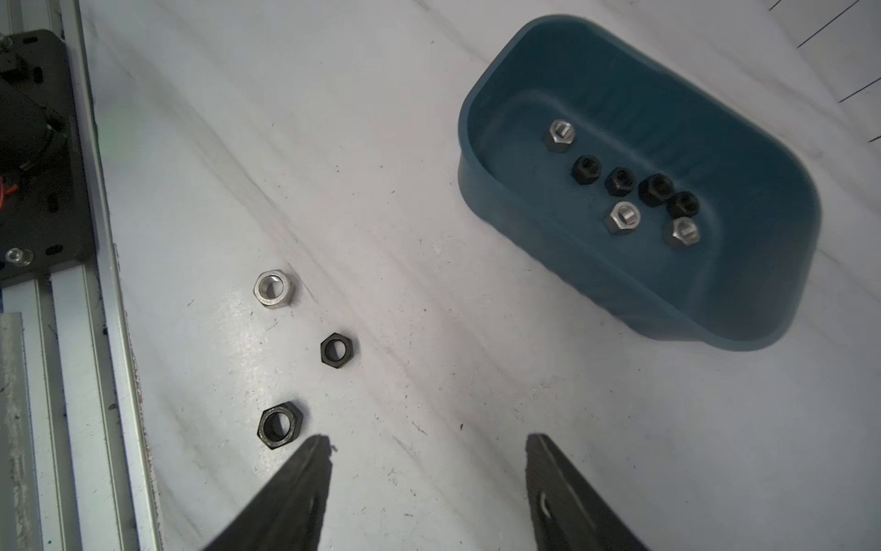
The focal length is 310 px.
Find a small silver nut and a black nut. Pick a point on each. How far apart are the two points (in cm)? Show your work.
Small silver nut: pixel (273, 288), depth ≈ 23.1 cm
Black nut: pixel (273, 433), depth ≈ 20.4 cm
Offset across the image ≈ 9.0 cm
Depth offset = 23.1 − 20.4 = 2.7 cm
Straight-line distance = √(offset across the image² + depth offset²) = √(9.0² + 2.7²) = 9.4 cm
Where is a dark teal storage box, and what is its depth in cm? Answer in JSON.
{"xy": [717, 293], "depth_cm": 25.3}
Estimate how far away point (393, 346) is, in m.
0.228
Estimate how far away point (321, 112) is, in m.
0.277
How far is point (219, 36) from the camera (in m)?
0.288
